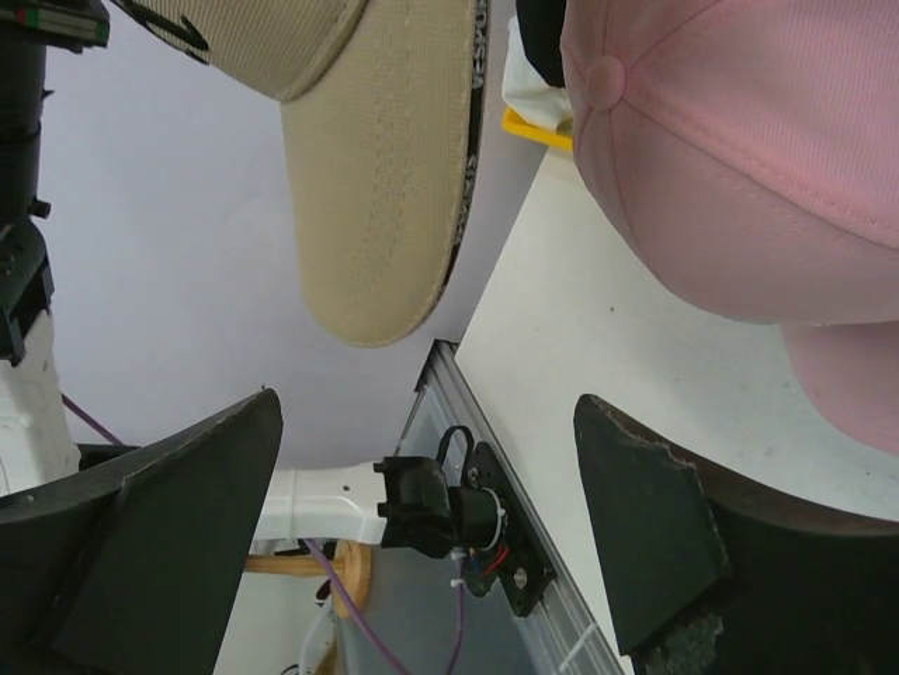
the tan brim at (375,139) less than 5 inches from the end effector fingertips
yes
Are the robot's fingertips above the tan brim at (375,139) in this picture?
no
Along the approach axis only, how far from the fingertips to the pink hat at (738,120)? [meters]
0.052 meters
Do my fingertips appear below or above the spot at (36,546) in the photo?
above
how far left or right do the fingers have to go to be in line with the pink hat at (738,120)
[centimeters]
right by 8.0 centimeters
